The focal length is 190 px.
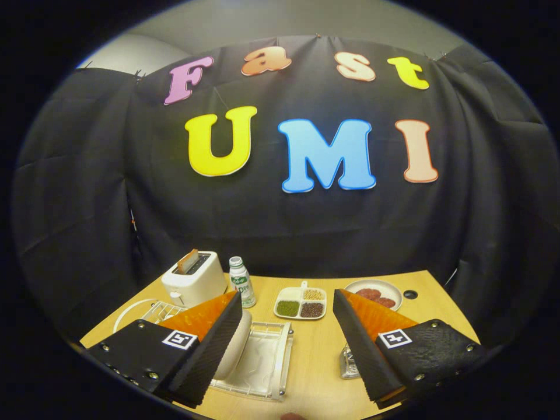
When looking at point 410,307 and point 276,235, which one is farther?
point 276,235

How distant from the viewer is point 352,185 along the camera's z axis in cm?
62.9

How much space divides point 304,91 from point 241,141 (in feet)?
1.07

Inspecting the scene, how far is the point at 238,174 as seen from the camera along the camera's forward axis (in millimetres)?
680

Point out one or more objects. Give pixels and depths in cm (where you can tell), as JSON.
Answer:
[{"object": "white toaster", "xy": [195, 279], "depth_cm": 42.8}, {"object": "clear dish rack", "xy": [266, 364]}, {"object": "white plate", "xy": [238, 346]}, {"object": "wooden table", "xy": [316, 356], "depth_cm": 30.2}, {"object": "small shiny basket", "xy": [347, 363]}, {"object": "small bottle", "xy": [241, 282], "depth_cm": 48.1}]

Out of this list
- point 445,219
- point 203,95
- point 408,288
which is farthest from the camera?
point 203,95

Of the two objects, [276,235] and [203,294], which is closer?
[203,294]

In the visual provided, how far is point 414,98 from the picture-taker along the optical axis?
50.1cm

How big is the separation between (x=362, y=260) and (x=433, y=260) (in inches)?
14.56

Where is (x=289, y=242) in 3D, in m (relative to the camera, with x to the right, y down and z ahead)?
(0.035, 0.139, 0.707)

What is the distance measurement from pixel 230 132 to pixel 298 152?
10.78 inches

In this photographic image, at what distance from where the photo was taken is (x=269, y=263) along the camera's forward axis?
2.421 feet

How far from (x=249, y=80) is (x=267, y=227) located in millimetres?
694

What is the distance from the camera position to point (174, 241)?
0.79 m

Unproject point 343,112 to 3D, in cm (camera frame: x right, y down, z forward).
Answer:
(22.0, -40.8, 57.7)

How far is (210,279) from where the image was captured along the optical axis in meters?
0.50

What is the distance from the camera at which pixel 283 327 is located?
34.1cm

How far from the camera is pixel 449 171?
534mm
